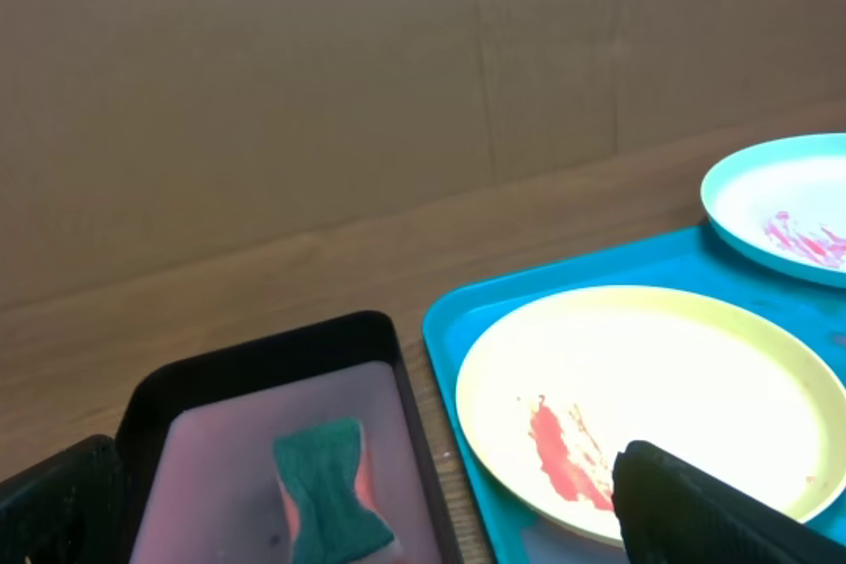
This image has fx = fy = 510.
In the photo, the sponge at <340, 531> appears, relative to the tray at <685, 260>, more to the left.
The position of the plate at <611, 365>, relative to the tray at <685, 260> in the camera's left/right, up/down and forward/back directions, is 9.3 centimeters to the left, 6.9 centimeters down and 7.4 centimeters back.
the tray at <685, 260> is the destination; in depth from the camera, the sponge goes farther
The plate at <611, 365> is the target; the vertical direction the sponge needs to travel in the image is up.
